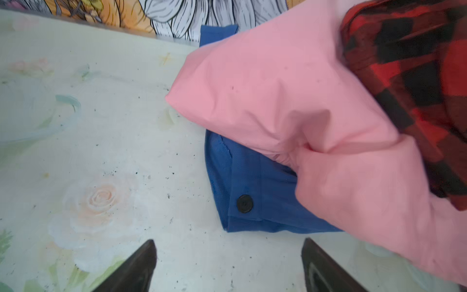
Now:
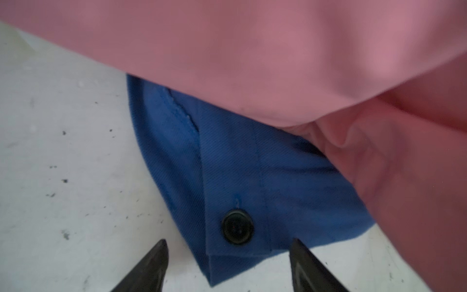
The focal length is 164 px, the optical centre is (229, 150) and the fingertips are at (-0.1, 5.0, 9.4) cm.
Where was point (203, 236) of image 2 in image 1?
[227, 207]
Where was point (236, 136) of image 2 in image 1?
[249, 160]
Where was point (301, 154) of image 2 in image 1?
[284, 173]
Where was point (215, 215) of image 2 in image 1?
[235, 196]
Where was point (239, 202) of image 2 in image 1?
[247, 191]
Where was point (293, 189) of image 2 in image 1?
[278, 190]
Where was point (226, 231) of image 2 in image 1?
[239, 204]
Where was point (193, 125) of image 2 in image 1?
[230, 154]
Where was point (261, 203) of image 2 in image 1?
[258, 193]
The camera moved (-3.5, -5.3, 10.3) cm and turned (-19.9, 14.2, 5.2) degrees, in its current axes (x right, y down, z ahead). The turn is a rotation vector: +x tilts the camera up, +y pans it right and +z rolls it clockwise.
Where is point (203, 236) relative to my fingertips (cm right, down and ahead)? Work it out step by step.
Same point in image 1: (227, 207)
Lens distortion: small
With the camera's turn undone = (227, 207) rotated by (19.9, -14.2, -5.2) degrees = (189, 150)
Shift in y = 150 - 236 = -86 px
Pixels from centre = 150 - 150 = 0 px
Depth = (focal length * move down - pixels from centre * move ahead) / shift = (164 * (-5.3) - 0 * 10.3) / (-86) = (-869.2 - 0) / (-86) = -869.2 / (-86) = 10.1 cm
Right of the camera: about -1.6 cm
Down from the camera: about 5.0 cm
From the fingertips = (right, down, depth) - fingertips = (-1.6, 5.0, 10.1) - (-0.1, 5.0, 9.4) = (-1.5, 0.0, 0.7) cm
If I closed now, would that point be between the fingertips? maybe
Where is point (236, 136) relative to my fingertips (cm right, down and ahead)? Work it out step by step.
Same point in image 1: (249, 160)
Lens distortion: small
With the camera's turn undone = (249, 160) rotated by (19.9, -14.2, -5.2) degrees = (206, 101)
Shift in y = 101 - 136 = -35 px
Pixels from centre = 101 - 150 = -49 px
Depth = (focal length * move down - pixels from centre * move ahead) / shift = (164 * (-5.3) - (-49) * 10.3) / (-35) = (-869.2 - (-504.7)) / (-35) = -364.5 / (-35) = 10.4 cm
Right of the camera = (x - centre x) * depth / focal length = (236 - 229) * 10.4 / 164 = 0.4 cm
Down from the camera = (y - centre y) * depth / focal length = (136 - 150) * 10.4 / 164 = -0.9 cm
From the fingertips = (right, down, depth) - fingertips = (0.4, -0.9, 10.4) - (-0.1, 5.0, 9.4) = (0.5, -5.9, 1.0) cm
If I closed now, would that point be between the fingertips? no
